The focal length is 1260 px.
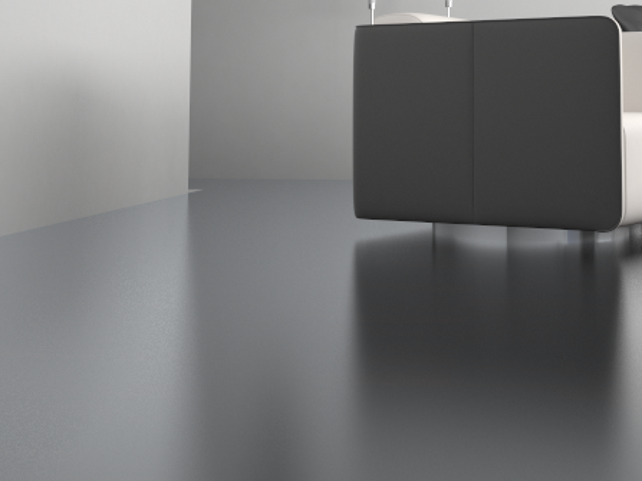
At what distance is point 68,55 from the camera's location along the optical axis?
447 centimetres

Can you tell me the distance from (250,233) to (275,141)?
11.4 ft

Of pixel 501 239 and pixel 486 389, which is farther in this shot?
pixel 501 239

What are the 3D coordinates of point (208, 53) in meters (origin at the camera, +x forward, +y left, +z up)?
(7.52, 0.67, 1.10)

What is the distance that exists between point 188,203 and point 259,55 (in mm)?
2214

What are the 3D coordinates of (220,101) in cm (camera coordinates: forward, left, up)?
(753, 60, 82)

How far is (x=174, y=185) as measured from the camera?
593 centimetres

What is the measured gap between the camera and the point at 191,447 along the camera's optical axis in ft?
4.91

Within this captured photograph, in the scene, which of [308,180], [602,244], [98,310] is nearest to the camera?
[98,310]

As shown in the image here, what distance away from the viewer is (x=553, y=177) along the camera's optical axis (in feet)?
12.0

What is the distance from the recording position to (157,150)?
5.62 metres

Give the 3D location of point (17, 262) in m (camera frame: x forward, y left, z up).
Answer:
(3.31, 0.77, -0.05)

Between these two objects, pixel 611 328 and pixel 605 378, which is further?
pixel 611 328

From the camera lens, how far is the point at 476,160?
379cm

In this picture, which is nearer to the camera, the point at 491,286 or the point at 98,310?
the point at 98,310

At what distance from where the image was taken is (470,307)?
2515 millimetres

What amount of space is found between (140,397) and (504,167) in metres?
2.17

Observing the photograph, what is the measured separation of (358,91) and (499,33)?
1.71 ft

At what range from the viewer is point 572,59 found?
359 cm

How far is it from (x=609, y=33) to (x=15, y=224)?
195 centimetres

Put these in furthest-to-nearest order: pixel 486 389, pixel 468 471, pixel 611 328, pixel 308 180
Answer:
pixel 308 180
pixel 611 328
pixel 486 389
pixel 468 471

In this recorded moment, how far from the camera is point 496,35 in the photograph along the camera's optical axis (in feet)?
12.2

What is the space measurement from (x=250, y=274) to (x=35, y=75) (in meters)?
1.52
